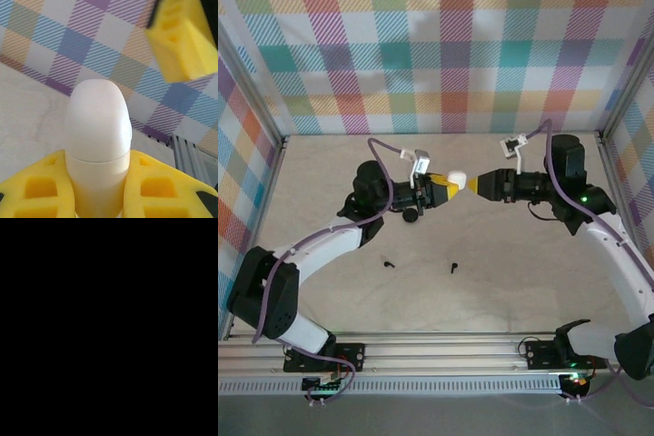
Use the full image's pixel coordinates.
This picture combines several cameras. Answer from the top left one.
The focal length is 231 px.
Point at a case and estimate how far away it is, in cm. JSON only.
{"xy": [95, 132], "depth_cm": 6.3}
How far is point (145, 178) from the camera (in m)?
0.068
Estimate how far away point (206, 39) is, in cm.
12.6
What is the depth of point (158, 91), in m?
0.691
